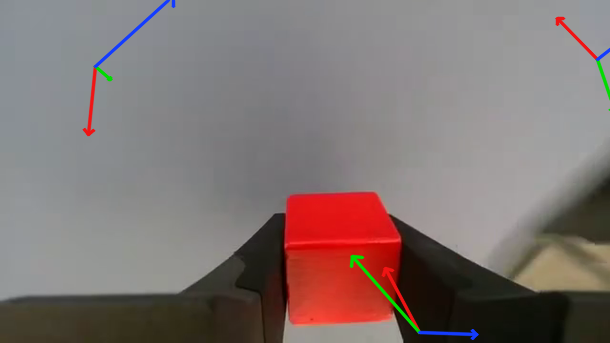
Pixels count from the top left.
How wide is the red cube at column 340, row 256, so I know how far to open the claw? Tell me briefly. Looks like 30 mm.
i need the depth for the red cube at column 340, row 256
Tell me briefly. About 76 mm from the camera.
